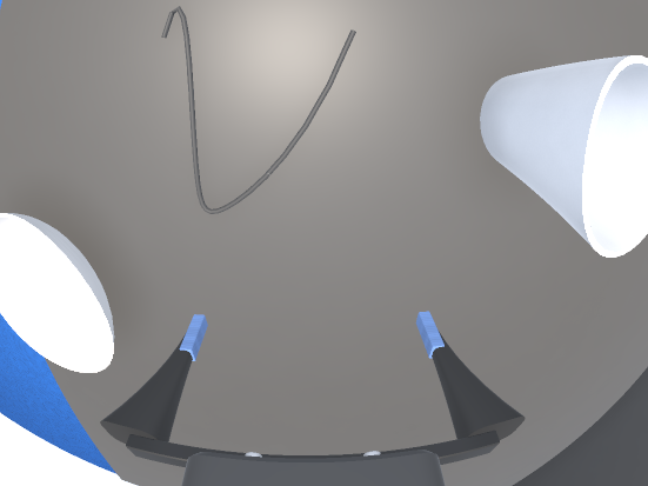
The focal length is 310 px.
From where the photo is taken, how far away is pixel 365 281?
0.209 meters

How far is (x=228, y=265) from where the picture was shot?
0.197 metres

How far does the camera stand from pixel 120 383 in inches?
10.35

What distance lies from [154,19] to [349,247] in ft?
0.611

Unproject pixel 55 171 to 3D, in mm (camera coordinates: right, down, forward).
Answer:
(-191, -52, 154)

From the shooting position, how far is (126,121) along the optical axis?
0.147 metres

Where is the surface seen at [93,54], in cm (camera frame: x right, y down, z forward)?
(-13.9, -11.7, 12.4)

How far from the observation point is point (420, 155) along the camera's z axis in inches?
6.69

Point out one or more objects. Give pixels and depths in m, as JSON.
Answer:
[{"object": "bowl", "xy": [46, 291], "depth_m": 0.197}, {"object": "cup", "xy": [560, 135], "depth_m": 0.086}]

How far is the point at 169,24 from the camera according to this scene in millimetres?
122

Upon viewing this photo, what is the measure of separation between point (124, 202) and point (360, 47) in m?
0.174

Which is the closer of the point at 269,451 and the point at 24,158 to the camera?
the point at 24,158

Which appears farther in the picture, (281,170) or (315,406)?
(315,406)

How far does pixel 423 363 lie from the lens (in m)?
0.257

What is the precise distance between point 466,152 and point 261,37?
0.136 metres

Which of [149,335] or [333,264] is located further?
[149,335]

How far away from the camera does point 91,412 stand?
1.000 ft

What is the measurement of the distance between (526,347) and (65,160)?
1.458 ft
